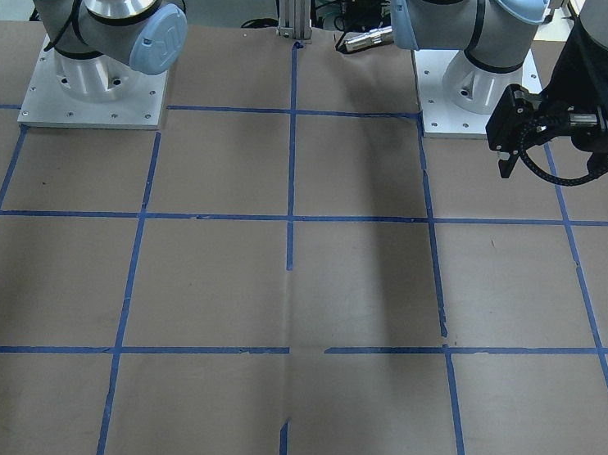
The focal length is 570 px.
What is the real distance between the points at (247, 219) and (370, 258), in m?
0.217
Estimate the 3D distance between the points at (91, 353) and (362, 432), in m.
0.410
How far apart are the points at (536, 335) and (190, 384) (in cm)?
52.7
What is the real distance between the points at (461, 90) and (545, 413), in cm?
61.2
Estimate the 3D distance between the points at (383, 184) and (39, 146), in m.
0.624
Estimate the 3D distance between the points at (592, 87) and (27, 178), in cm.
91.1
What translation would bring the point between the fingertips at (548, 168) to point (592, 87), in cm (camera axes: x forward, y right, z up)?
-13.2, -1.6, 4.2
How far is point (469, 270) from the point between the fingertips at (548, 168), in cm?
37.4
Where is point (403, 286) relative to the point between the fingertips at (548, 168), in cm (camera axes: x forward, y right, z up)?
33.3, -10.7, -13.2
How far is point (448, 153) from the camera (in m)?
1.056
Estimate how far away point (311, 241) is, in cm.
95.0
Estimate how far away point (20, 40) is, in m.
1.155
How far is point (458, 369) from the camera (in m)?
0.851
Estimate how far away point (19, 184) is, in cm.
98.4
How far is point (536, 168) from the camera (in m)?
1.046
